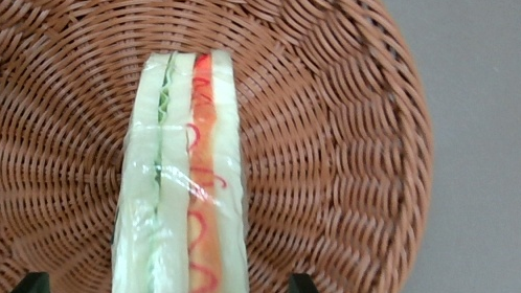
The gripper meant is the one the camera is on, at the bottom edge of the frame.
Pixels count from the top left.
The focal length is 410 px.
Input: What distance is the basket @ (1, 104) from the robot's fingertips in centimeters? No need to be exact.
Output: Approximately 16 cm.
Input: From the hand camera, give the sandwich's vertical offset from the gripper centerline. Report lengths in centimeters. No need to be exact.
Output: Offset is 3 cm up.
